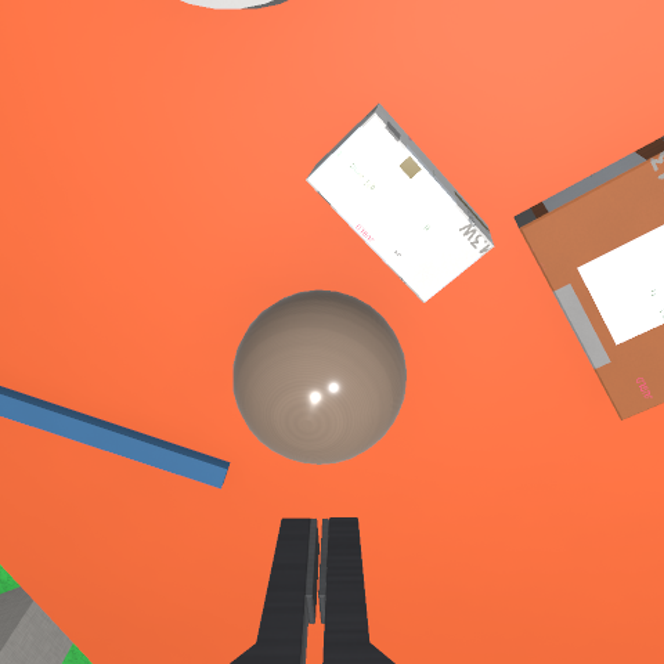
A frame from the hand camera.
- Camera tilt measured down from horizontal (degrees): 63°
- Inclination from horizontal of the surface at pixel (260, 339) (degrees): 64°
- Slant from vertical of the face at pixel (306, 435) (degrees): 81°
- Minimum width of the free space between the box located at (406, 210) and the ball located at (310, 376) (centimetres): 1.5 centimeters
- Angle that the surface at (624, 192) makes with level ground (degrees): 0°
